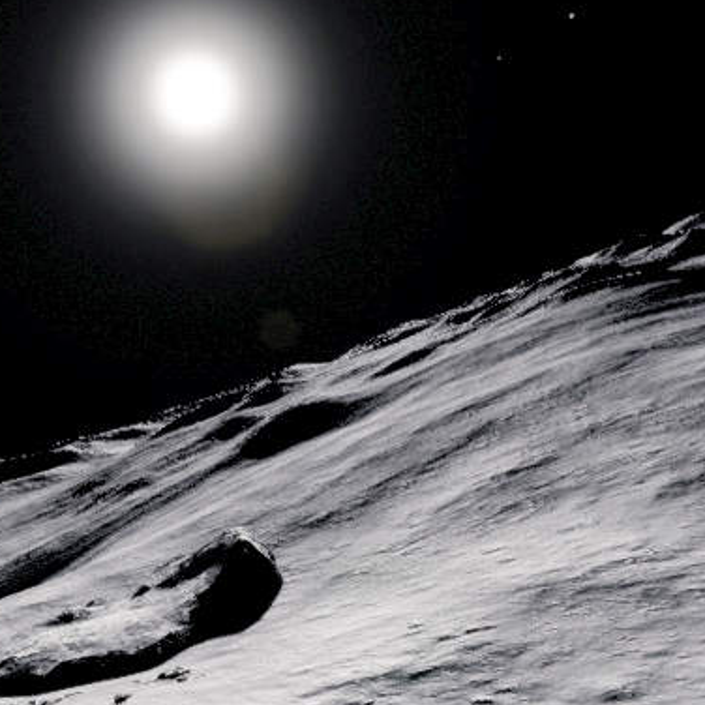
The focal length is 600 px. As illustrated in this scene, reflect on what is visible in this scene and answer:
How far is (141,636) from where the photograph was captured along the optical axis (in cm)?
3779

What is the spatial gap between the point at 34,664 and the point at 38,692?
3050 mm

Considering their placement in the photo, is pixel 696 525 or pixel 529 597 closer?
pixel 529 597

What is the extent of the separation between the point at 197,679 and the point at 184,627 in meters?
11.8

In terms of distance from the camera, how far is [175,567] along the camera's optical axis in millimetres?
55639

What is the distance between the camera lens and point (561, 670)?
20.5 m

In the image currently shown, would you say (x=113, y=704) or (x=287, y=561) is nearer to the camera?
(x=113, y=704)

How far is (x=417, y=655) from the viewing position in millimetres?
24461

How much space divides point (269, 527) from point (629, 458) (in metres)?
42.6

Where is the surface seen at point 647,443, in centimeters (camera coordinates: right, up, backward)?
(2269, -748, -4846)

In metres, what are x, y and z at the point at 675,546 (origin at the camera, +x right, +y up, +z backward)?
(15.15, -9.42, -29.23)

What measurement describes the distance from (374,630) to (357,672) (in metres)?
4.78

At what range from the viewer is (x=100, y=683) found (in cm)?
3270

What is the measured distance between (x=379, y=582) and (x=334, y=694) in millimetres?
17863

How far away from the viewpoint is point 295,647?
1180 inches

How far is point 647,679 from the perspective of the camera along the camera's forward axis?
18.8m

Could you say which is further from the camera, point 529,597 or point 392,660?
point 529,597

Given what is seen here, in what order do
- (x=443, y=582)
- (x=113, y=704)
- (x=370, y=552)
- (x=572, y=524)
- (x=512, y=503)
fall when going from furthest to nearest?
(x=370, y=552)
(x=512, y=503)
(x=572, y=524)
(x=443, y=582)
(x=113, y=704)

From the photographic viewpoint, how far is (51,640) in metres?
40.5

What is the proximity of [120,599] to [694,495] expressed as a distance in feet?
162

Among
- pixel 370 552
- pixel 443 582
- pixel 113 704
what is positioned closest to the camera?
pixel 113 704

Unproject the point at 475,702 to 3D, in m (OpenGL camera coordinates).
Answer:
(4.00, -11.73, -19.51)

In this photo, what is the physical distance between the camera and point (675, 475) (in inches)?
1572
